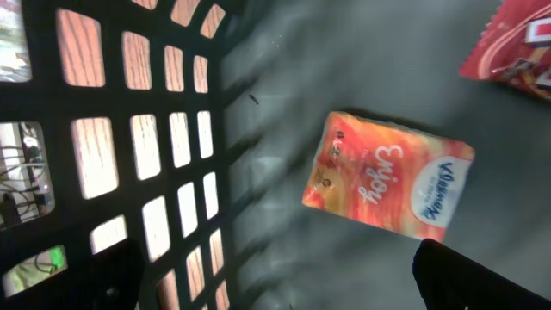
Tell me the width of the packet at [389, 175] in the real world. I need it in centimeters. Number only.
7.2

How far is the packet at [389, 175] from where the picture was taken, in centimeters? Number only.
13.6

